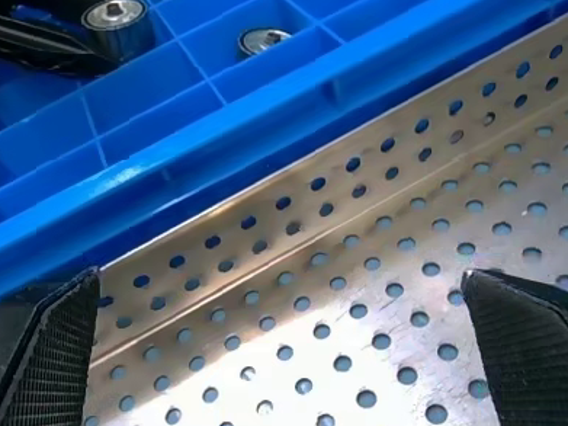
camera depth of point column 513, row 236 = 203 millimeters
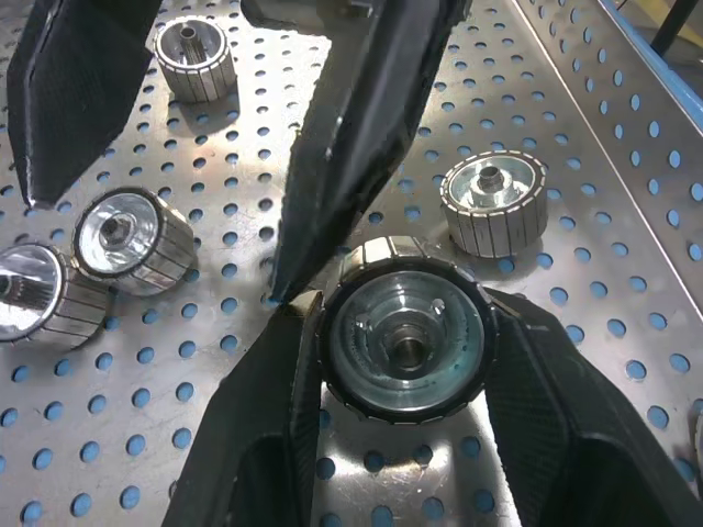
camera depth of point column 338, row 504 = 118 millimeters
